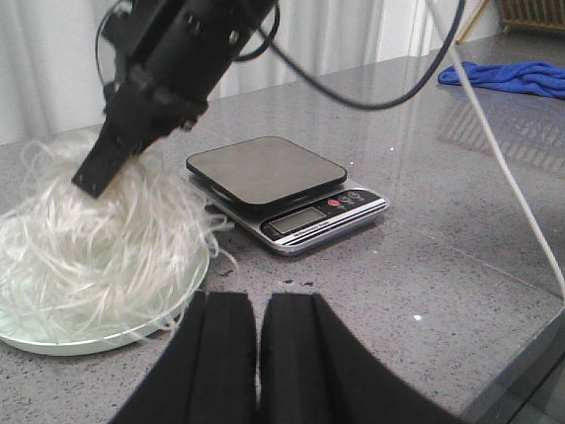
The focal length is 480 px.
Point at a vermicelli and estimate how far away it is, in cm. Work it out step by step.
Pixel: (92, 248)
Endpoints: (43, 354), (145, 156)
Size in pixels = √((145 - 43)² + (354 - 156)²) = 223 px
Physical size ≈ 14.8 cm
Distance = focal length × physical size / size in pixels = 480 × 14.8 / 223 = 31.9 cm
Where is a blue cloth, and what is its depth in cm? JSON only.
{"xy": [516, 78], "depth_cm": 92.5}
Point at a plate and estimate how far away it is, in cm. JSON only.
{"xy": [41, 345], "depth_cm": 31.5}
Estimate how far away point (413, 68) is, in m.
1.072
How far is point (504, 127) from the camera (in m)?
0.746
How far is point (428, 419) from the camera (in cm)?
6.9
